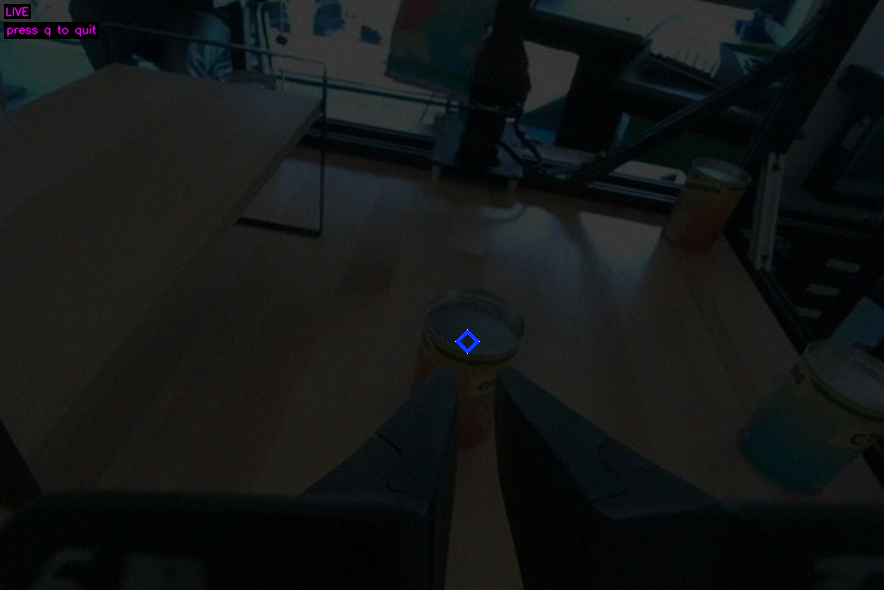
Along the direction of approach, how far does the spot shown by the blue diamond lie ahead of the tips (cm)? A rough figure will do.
21 centimeters.
